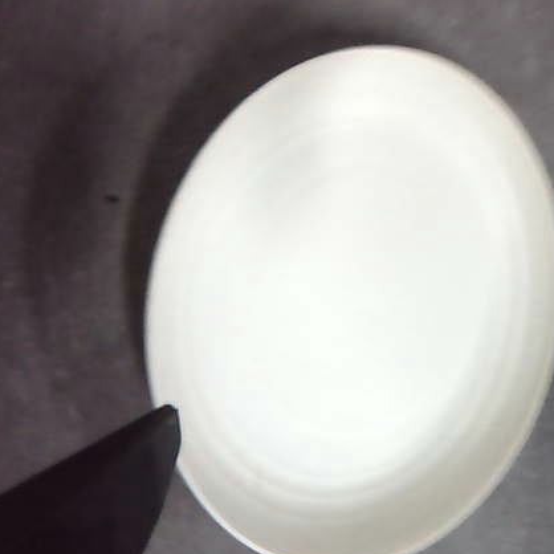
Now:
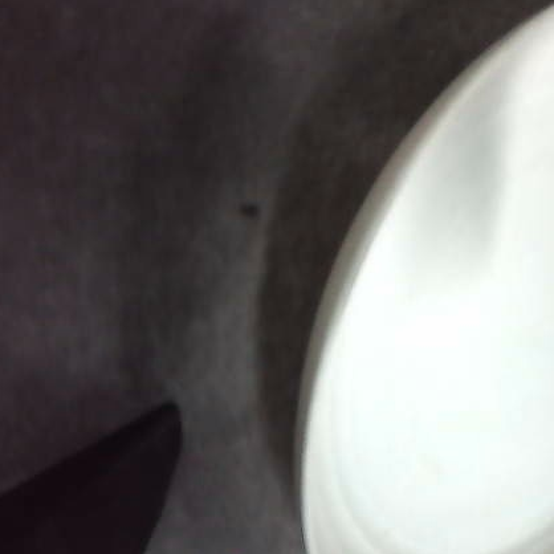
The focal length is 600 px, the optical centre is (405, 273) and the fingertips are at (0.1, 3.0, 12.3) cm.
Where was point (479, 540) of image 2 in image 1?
[331, 469]
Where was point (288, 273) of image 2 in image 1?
[143, 244]
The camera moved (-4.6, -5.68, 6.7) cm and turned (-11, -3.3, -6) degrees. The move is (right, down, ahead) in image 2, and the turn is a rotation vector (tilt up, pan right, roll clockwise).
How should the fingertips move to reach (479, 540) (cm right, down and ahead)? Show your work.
Same point in image 1: (331, 469)
Lens distortion: small
With the camera's turn undone = (331, 469) rotated by (11, 3.3, 6) degrees = (355, 341)
Disparity in y = 341 - 540 = -199 px
Pixels from centre = 341 - 273 = 68 px
Depth = (focal length * move down - pixels from centre * move ahead) / disparity = (600 * (-5.68) - 68 * 6.7) / (-199) = (-3408 - 455.6) / (-199) = -3863.6 / (-199) = 19.4 cm
Right of the camera = (x - centre x) * depth / focal length = (479 - 405) * 19.4 / 600 = 2.4 cm
Down from the camera = (y - centre y) * depth / focal length = (540 - 273) * 19.4 / 600 = 8.6 cm
Offset = (right, down, depth) - fingertips = (2.4, 8.6, 19.4) - (0.1, 3.0, 12.3) = (2.3, 5.6, 7.1) cm
Is that point where the fingertips would close? no
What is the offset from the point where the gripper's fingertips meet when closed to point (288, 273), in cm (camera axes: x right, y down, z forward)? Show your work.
Same point in image 1: (143, 244)
Lens distortion: small
With the camera's turn undone = (143, 244) rotated by (11, 3.3, 6) degrees = (186, 102)
Disparity in y = 102 - 273 = -171 px
Pixels from centre = 102 - 273 = -171 px
Depth = (focal length * move down - pixels from centre * move ahead) / disparity = (600 * (-5.68) - (-171) * 6.7) / (-171) = (-3408 - (-1145.7)) / (-171) = -2262.3 / (-171) = 13.2 cm
Right of the camera = (x - centre x) * depth / focal length = (288 - 405) * 13.2 / 600 = -2.6 cm
Down from the camera = (y - centre y) * depth / focal length = (273 - 273) * 13.2 / 600 = 0.0 cm
Offset = (right, down, depth) - fingertips = (-2.6, 0.0, 13.2) - (0.1, 3.0, 12.3) = (-2.7, -3.0, 0.9) cm
Is that point where the fingertips would close? no
